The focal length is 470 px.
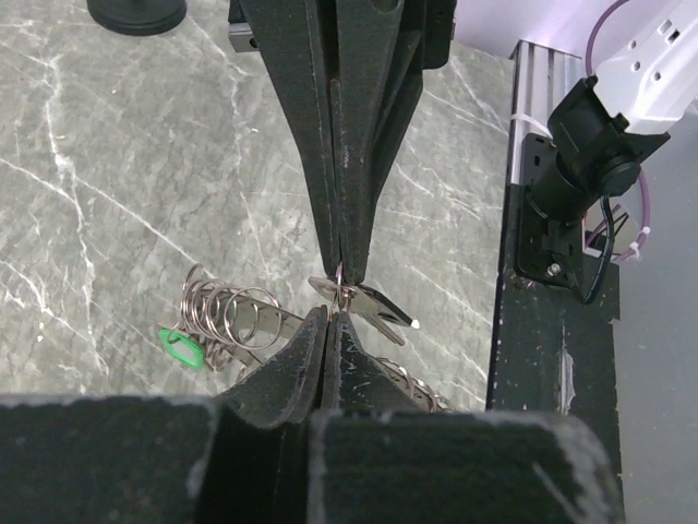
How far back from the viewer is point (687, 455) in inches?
15.89

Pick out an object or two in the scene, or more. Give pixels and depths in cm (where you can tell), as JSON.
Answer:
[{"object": "green-headed key", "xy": [175, 346], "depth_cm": 37.2}, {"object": "keyring", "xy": [224, 317]}, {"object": "short silver blade", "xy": [378, 308]}]

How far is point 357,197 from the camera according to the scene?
0.431 feet

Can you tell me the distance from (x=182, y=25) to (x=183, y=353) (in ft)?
1.344

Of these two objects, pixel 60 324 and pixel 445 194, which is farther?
pixel 445 194

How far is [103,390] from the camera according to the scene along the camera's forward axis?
0.354m

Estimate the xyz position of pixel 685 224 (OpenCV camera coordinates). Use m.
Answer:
(0.393, -0.044, 0.542)

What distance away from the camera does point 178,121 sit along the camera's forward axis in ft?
1.611

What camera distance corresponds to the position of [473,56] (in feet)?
2.083

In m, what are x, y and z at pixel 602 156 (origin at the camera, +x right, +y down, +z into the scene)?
(0.212, -0.088, 0.391)

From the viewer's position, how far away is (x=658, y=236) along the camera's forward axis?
52.6cm

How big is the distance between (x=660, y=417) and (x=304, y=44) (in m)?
0.461

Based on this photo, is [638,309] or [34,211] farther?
[638,309]

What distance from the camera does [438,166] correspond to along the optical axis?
52.3cm

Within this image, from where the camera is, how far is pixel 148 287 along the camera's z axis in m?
0.399

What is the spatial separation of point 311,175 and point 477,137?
1.553 ft

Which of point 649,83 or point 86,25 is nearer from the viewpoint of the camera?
point 649,83

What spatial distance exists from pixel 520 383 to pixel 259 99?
399mm
